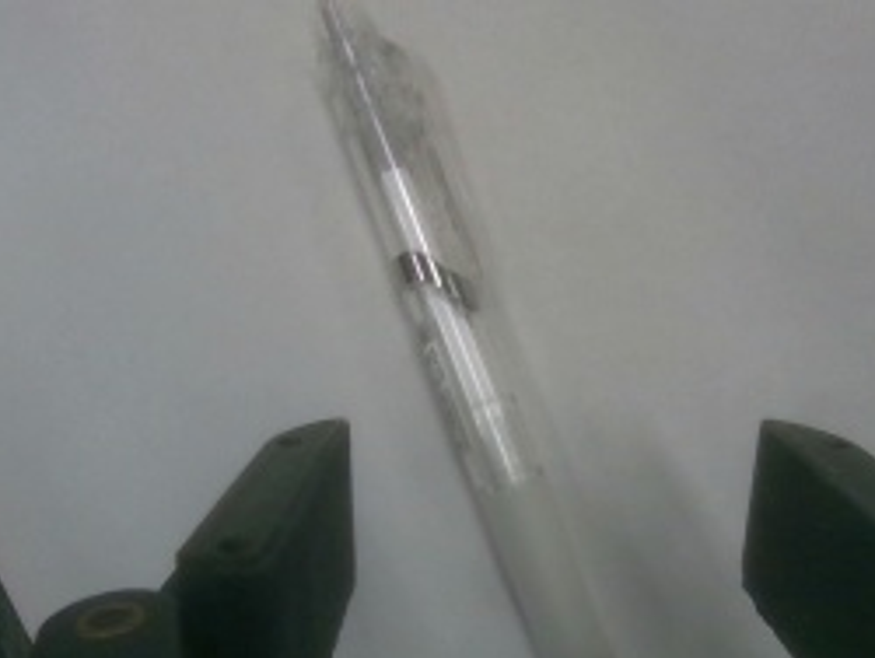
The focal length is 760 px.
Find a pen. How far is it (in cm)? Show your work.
Location: (386, 127)
Edge pixels: (444, 412), (510, 389)
Span in pixels = √((510 − 444)² + (412 − 389)²) = 70 px
True span ≈ 1.2 cm
Depth = focal length × true span / span in pixels = 760 × 1.2 / 70 = 13.0 cm
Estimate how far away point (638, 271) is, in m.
0.135
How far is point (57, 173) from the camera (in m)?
0.148
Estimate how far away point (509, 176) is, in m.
0.139
